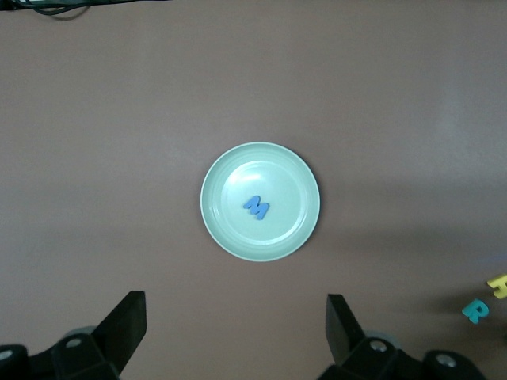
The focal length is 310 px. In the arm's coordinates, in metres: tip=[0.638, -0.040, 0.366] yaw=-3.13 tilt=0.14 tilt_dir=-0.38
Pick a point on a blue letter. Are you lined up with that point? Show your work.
Blue letter: pixel (256, 207)
Spot straight below the gripper: (277, 221)
Offset right in the image ≈ -0.036 m
Offset up in the image ≈ 0.025 m
Image right, in the arm's axes = (cos(yaw), sin(yaw)) = (cos(-3.13), sin(-3.13)) = (-1.000, -0.012)
Image up, in the arm's axes = (-sin(yaw), cos(yaw)) = (0.012, -1.000)
Move = offset right × image right + offset up × image up = -0.036 × (-1.000, -0.012) + 0.025 × (0.012, -1.000) = (0.036, -0.025) m
New position = tip + move = (0.638, -0.040) + (0.036, -0.025) = (0.674, -0.065) m
Distance to move = √(0.036² + (-0.025)²) = 0.044 m
Lined up (within 0.02 m)? 0.044 ≥ 0.02, so no
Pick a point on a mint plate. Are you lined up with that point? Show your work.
Mint plate: pixel (229, 229)
Spot straight below the gripper: (277, 221)
Offset right in the image ≈ -0.084 m
Offset up in the image ≈ -0.014 m
Image right, in the arm's axes = (cos(yaw), sin(yaw)) = (cos(-3.13), sin(-3.13)) = (-1.000, -0.012)
Image up, in the arm's axes = (-sin(yaw), cos(yaw)) = (0.012, -1.000)
Move = offset right × image right + offset up × image up = -0.084 × (-1.000, -0.012) + (-0.014) × (0.012, -1.000) = (0.084, 0.015) m
New position = tip + move = (0.638, -0.040) + (0.084, 0.015) = (0.722, -0.025) m
Distance to move = √(0.084² + 0.015²) = 0.085 m
Lined up (within 0.02 m)? 0.085 ≥ 0.02, so no
